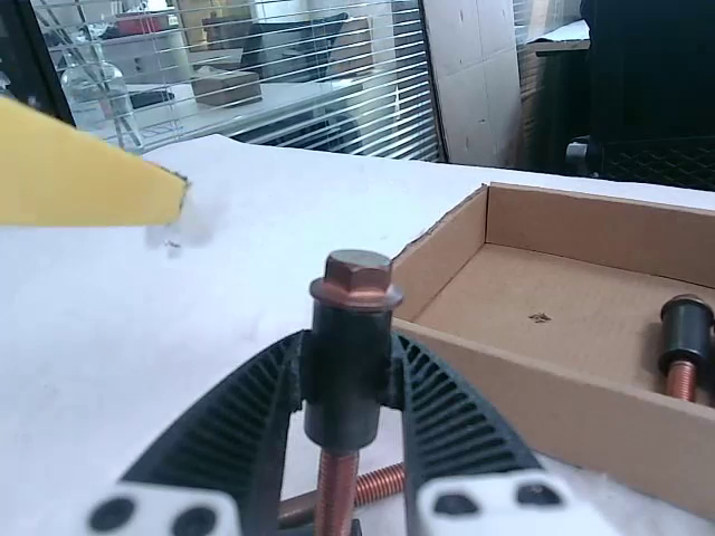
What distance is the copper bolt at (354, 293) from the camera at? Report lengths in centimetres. Somewhere near 10.7cm.
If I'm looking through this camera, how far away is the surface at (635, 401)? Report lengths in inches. It's roughly 6.2in from the lens.
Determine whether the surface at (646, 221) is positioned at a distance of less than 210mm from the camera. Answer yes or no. No
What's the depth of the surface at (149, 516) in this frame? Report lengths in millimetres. The depth is 71mm.
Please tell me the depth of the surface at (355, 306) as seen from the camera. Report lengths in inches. Its depth is about 4.2in.
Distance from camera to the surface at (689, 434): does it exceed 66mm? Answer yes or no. Yes
